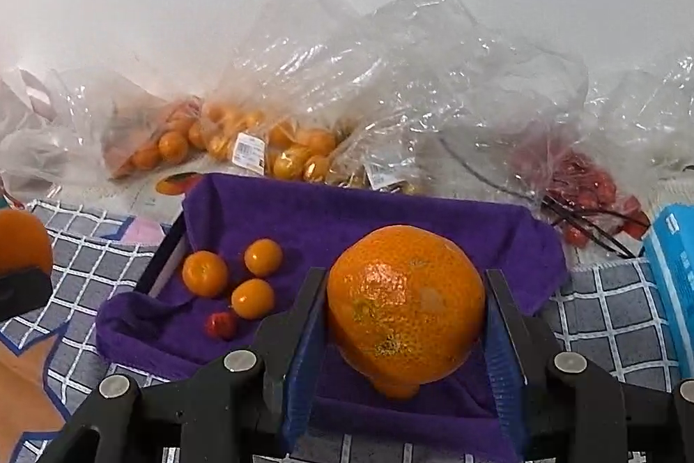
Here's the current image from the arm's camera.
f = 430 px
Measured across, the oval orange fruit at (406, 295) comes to 1.6 in.
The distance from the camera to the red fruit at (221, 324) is 11.8 in.
